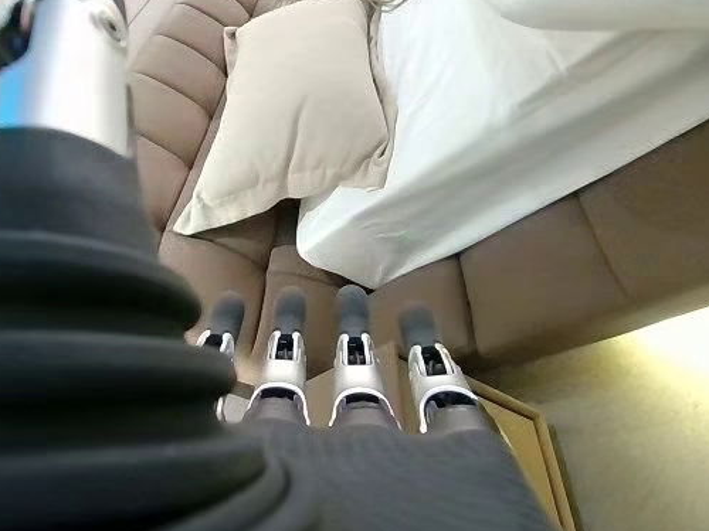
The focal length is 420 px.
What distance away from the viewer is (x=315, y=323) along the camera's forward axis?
2.619 feet

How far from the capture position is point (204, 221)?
76.7 cm

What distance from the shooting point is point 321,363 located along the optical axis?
76.9 cm

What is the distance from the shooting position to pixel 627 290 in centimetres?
55.6

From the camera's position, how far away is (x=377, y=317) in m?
0.814

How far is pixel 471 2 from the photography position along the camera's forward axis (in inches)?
27.91

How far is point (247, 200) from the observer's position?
30.98 inches

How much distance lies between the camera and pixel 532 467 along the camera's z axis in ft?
2.100
